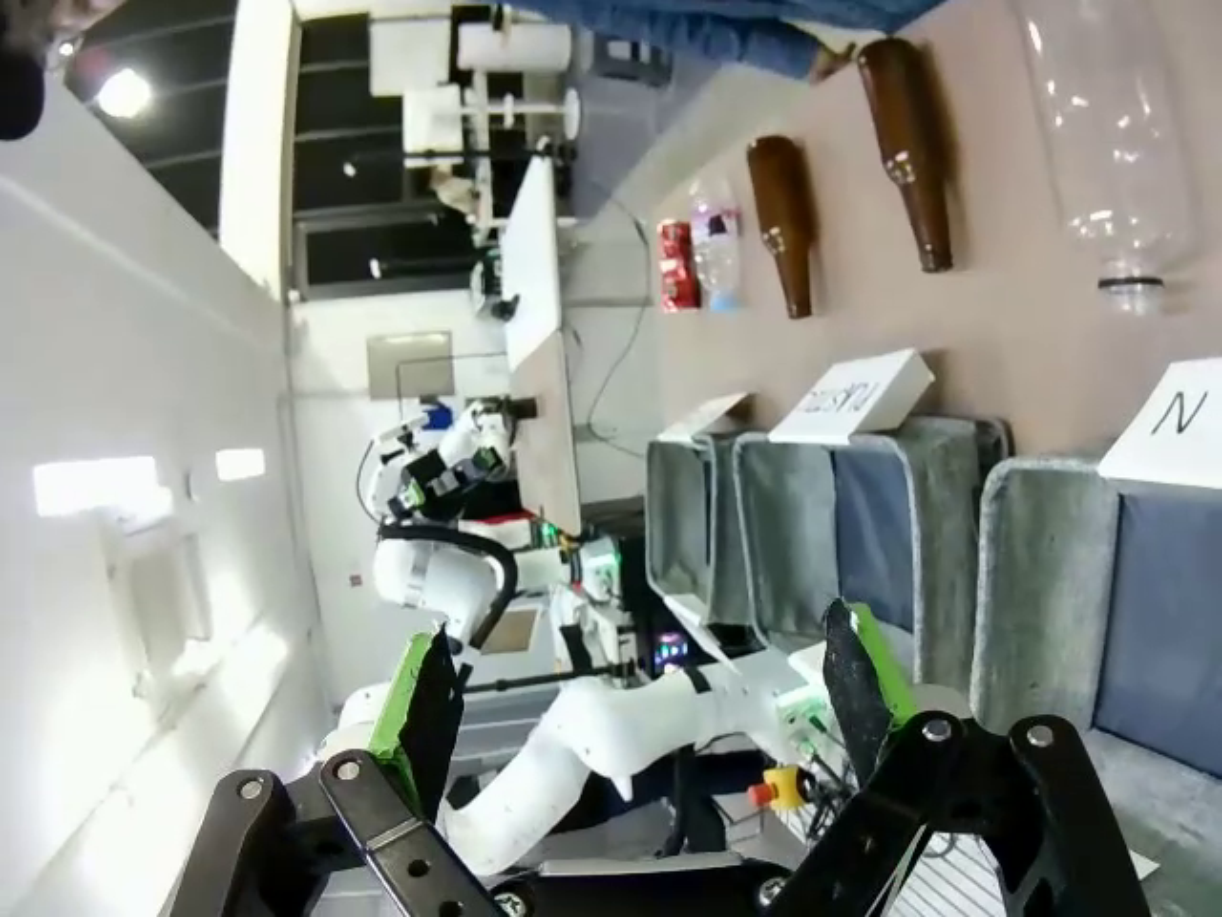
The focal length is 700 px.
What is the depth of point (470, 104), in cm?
427.8
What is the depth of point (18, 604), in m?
1.502
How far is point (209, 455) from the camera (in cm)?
344.0
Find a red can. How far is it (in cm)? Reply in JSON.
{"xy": [676, 266], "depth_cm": 95.1}
